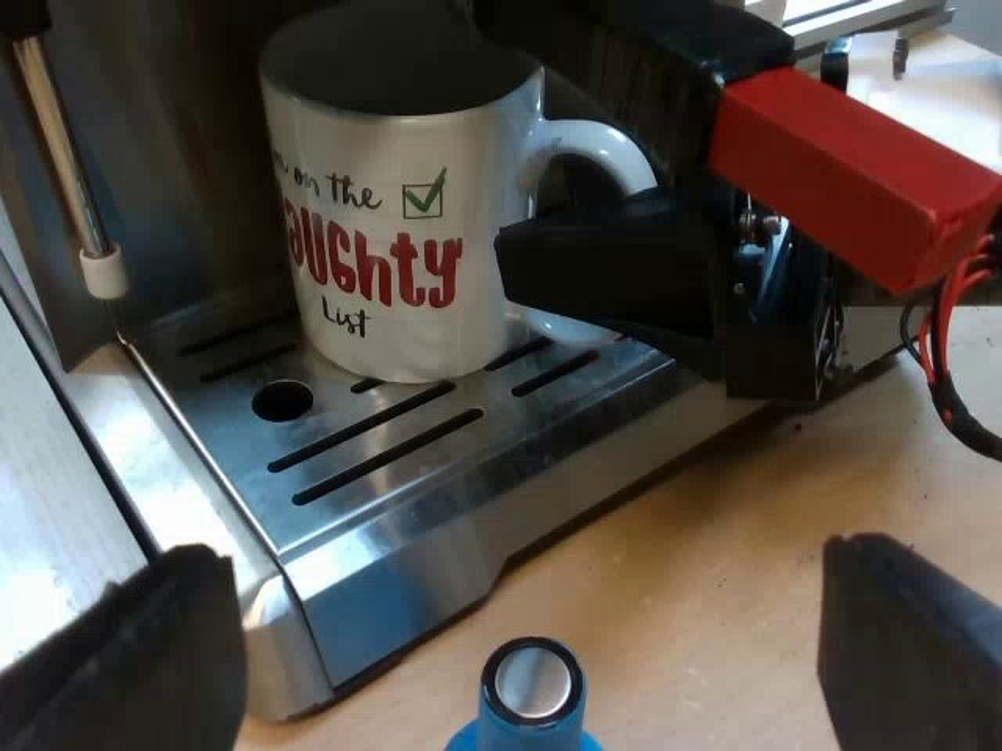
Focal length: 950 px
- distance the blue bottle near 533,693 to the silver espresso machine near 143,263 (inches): 7.4
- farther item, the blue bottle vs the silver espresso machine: silver espresso machine
